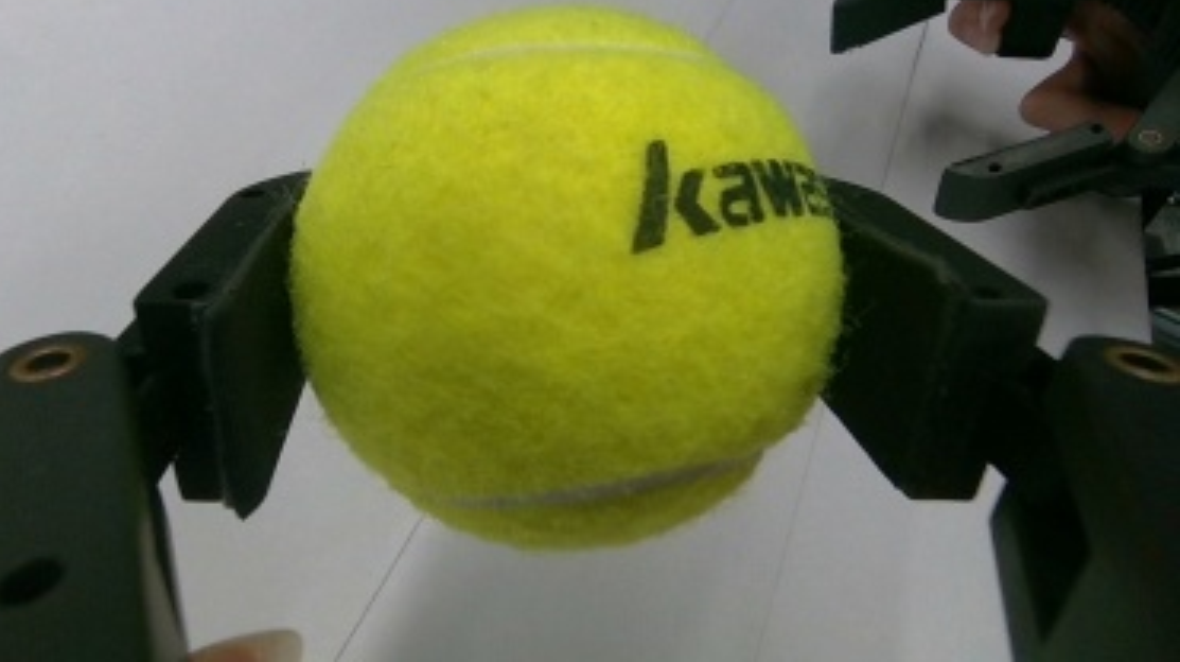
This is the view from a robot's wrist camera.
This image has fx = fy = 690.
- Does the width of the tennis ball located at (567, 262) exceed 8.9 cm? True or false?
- False.
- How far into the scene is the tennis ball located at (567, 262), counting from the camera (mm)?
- 67 mm.
